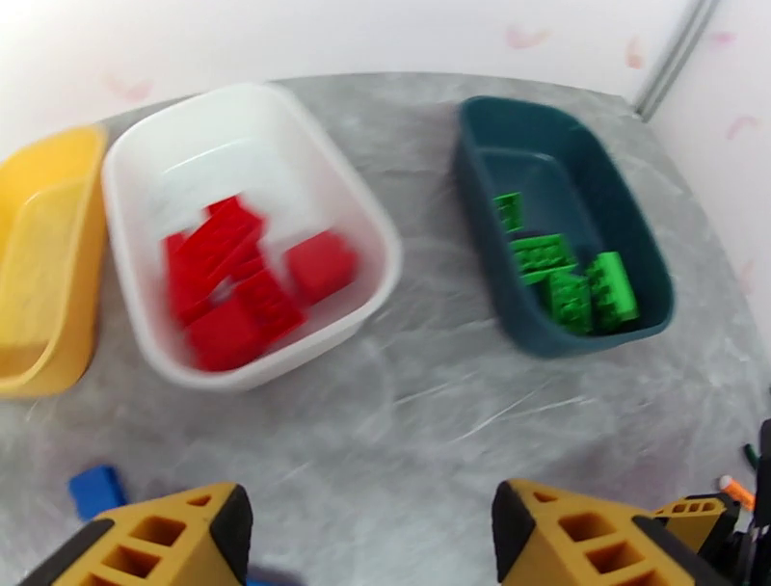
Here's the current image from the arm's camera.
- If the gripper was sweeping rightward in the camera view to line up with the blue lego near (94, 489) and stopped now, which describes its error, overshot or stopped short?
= overshot
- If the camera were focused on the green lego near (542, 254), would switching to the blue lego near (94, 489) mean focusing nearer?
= yes
